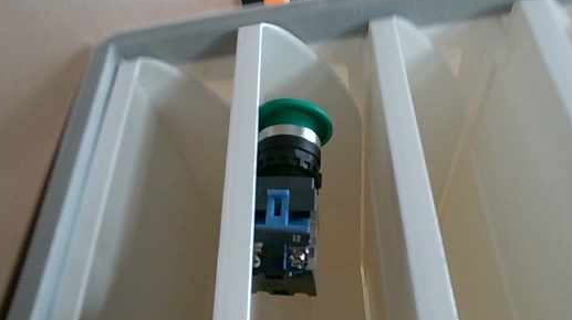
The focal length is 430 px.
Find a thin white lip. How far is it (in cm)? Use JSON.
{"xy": [233, 271], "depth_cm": 14.4}
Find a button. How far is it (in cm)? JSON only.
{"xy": [290, 211], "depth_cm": 16.4}
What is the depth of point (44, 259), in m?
0.162
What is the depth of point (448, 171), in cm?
29.8
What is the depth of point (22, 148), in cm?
17.1
